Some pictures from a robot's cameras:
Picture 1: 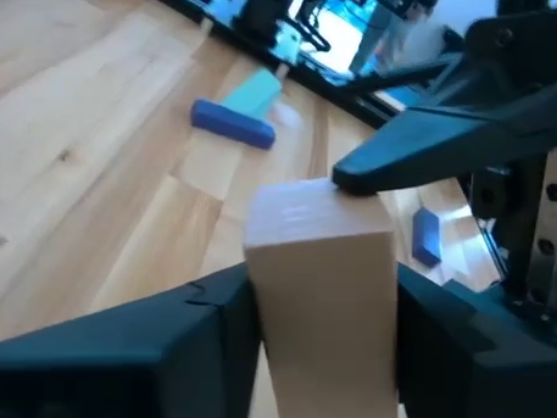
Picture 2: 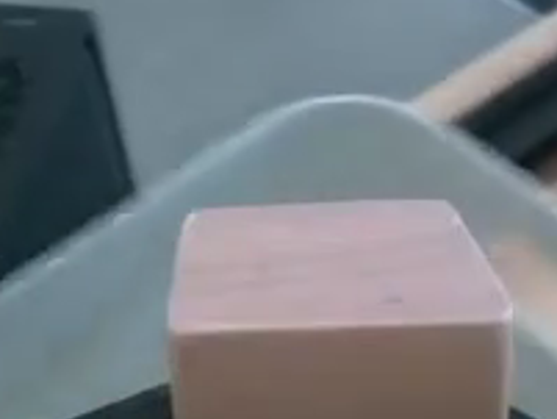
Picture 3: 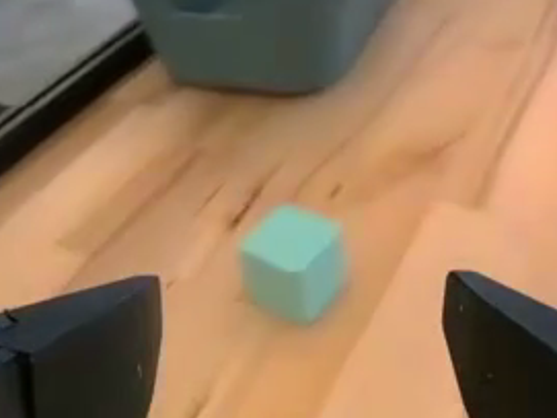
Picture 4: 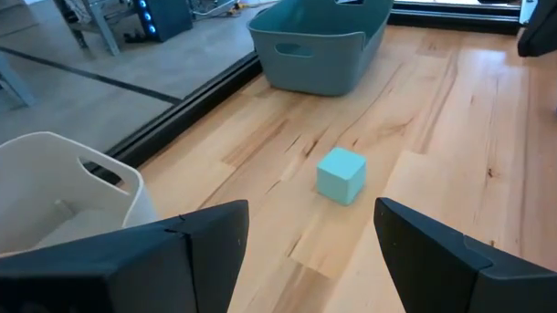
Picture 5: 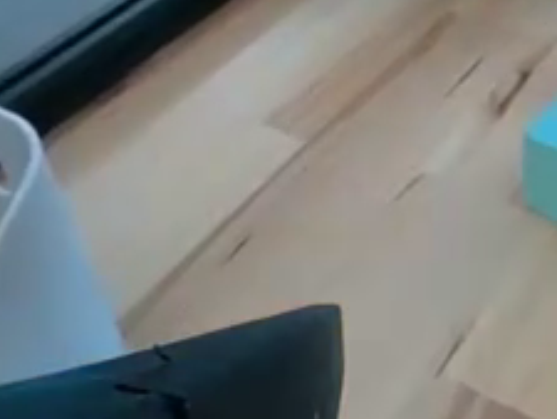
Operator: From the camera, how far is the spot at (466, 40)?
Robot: 30.9 cm
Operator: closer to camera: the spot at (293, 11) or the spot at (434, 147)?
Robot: the spot at (434, 147)
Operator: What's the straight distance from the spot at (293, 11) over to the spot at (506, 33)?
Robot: 9.4 cm
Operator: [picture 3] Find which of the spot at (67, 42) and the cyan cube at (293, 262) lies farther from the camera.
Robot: the spot at (67, 42)
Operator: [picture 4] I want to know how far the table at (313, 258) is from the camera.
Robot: 20.8 cm
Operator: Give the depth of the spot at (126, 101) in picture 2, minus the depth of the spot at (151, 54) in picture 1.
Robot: 110.2 cm
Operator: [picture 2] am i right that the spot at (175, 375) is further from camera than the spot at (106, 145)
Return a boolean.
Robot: false
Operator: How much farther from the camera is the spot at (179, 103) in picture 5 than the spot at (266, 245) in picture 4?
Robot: 10.0 cm
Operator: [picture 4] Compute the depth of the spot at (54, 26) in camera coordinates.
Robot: 369.4 cm
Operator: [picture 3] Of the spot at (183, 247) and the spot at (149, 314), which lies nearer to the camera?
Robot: the spot at (149, 314)
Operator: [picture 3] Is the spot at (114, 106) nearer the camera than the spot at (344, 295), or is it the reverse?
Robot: the spot at (344, 295)
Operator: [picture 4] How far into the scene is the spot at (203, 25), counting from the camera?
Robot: 327.8 cm
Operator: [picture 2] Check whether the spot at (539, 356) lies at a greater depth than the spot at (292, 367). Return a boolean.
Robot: true
